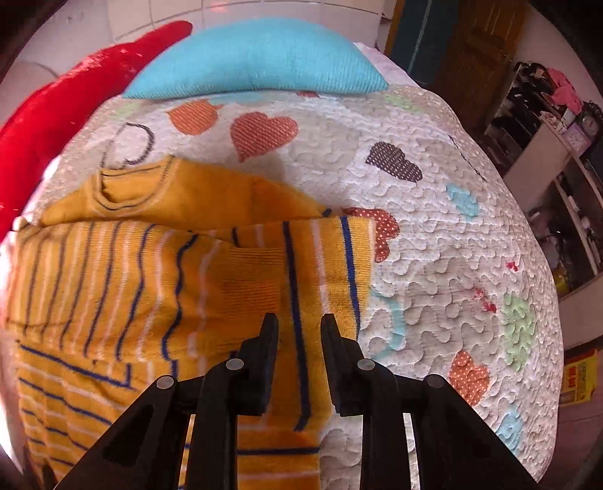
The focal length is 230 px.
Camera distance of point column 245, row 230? around 17.5 centimeters
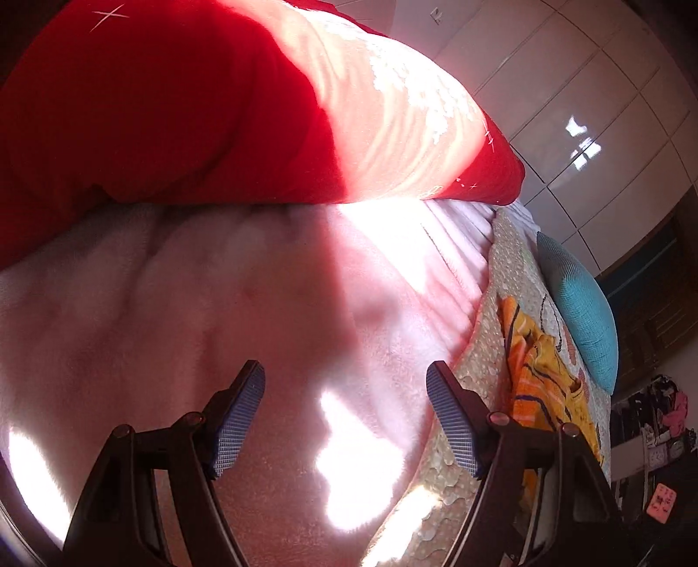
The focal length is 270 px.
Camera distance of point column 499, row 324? around 28.3 centimeters
